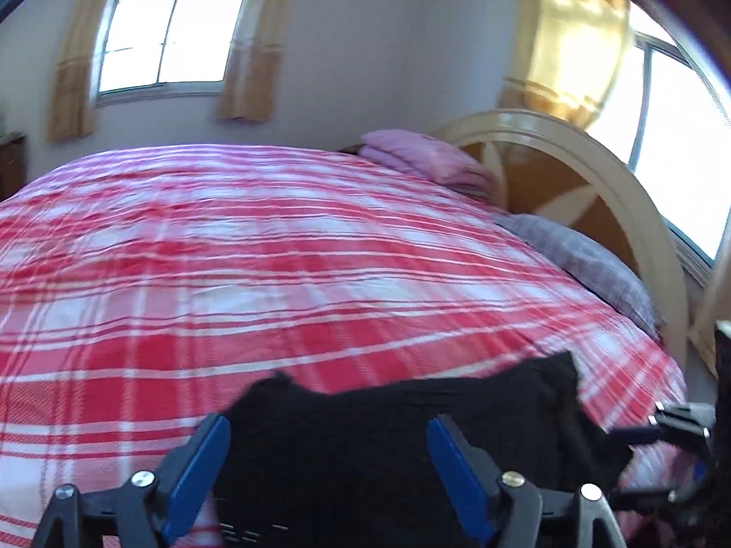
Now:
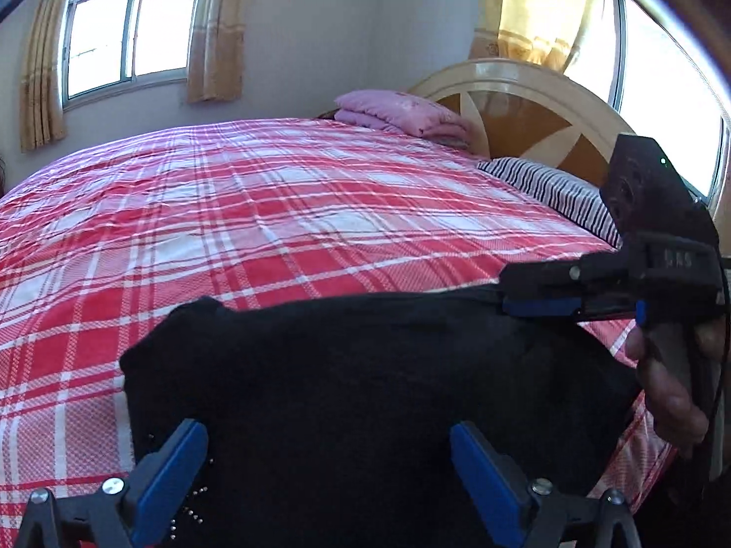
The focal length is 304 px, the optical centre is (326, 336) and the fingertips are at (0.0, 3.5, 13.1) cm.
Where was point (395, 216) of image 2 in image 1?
[427, 284]
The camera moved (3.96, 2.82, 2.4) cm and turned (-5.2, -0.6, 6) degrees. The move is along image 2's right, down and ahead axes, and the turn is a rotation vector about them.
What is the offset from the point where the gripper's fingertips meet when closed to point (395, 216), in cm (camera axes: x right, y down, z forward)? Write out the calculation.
In image 1: (427, 284)
Lens distortion: small
Without the rotation = (427, 284) rotated by (5.2, 0.6, -6) degrees = (425, 244)
Shift in x = 425 − 395 = 30 px
Pixels from centre = 425 − 326 = 99 px
Depth = (focal length × move right − pixels from centre × move ahead) ÷ shift = (304 × 3.96 − 99 × 2.4) ÷ 30 = (1203.84 − 237.6) ÷ 30 = 966.24 ÷ 30 = 32.2 cm
Right of the camera ≈ 7.9 cm
Down from the camera ≈ -13.7 cm
From the fingertips = (right, down, depth) − fingertips = (7.9, -13.7, 32.2) − (0.0, 3.5, 13.1) = (7.9, -17.2, 19.1) cm
Between the fingers? no
